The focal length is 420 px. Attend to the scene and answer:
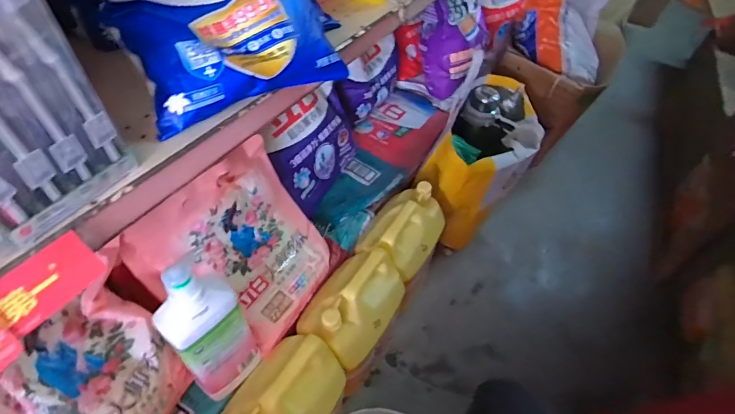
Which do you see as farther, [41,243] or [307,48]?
[307,48]

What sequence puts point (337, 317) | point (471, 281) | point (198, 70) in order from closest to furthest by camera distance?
point (198, 70) → point (337, 317) → point (471, 281)

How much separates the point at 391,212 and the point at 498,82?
513 millimetres

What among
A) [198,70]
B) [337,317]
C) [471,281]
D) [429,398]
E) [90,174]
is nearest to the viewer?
[90,174]

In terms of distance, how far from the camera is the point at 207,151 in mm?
462

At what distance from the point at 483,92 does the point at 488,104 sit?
0.103ft

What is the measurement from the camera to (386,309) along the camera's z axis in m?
0.72

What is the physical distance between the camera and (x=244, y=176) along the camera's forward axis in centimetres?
69.8

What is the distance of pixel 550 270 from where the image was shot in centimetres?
107.5

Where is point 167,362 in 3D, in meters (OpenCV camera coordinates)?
(-0.278, 0.217, 0.584)

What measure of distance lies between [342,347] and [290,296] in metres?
0.13

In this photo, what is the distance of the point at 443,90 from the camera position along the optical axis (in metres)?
1.13

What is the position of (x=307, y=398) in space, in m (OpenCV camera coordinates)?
(-0.086, 0.277, 0.606)

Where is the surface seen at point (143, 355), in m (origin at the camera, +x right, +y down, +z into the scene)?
(-0.296, 0.197, 0.555)

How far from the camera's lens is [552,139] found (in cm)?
129.7

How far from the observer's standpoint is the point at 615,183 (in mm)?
1276

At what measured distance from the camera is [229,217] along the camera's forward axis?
68.7 centimetres

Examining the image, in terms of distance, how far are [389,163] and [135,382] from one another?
652 mm

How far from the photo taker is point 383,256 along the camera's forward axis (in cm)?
73.8

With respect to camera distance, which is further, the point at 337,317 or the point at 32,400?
the point at 337,317

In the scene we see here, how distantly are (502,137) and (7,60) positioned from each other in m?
0.97

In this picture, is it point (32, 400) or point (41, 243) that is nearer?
point (41, 243)

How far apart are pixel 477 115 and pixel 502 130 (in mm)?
79
